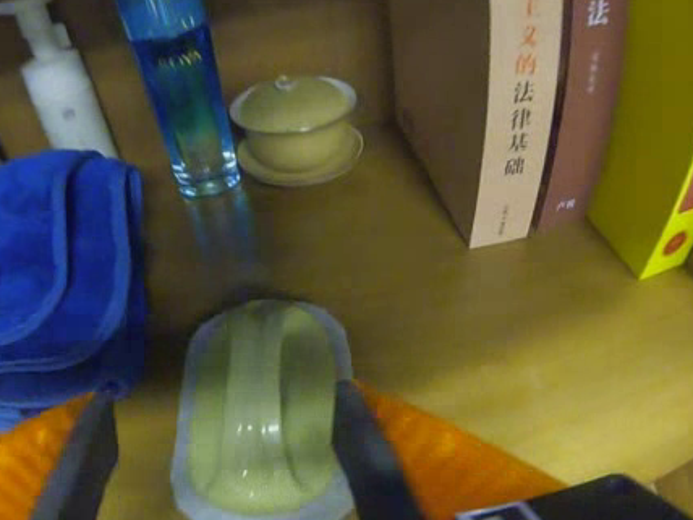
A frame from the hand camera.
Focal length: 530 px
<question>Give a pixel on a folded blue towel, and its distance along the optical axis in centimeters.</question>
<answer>(x=2, y=285), 21.1 centimetres</answer>
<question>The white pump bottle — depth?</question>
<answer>About 29.2 centimetres</answer>
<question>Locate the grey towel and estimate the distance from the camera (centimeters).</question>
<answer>Not visible</answer>
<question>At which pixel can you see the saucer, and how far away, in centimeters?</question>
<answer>(x=305, y=179), 35.4 centimetres</answer>
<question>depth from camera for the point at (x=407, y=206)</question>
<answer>About 35.1 centimetres</answer>
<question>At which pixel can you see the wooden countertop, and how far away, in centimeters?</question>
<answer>(x=552, y=350), 25.7 centimetres</answer>
